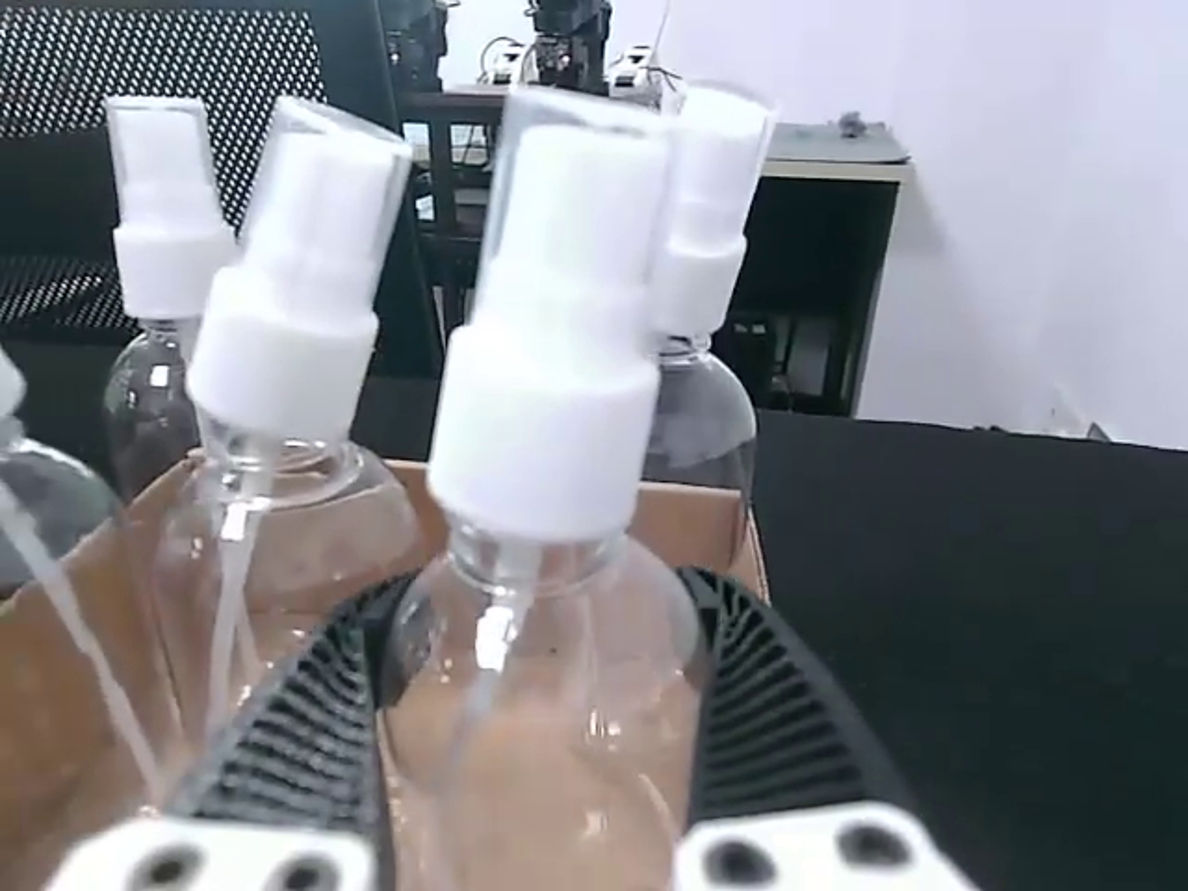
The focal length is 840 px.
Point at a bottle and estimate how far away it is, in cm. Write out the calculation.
Pixel: (175, 240)
Edge pixels: (169, 99), (169, 466)
Size in the image = 466 - 99 = 367 px
Physical size: about 7.6 cm
Distance = focal length * physical size / size in the image = 840 * 7.6 / 367 = 17.4 cm
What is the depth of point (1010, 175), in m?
1.614
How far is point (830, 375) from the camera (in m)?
1.882
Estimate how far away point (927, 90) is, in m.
1.707
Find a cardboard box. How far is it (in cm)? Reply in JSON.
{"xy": [67, 778], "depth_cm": 17.7}
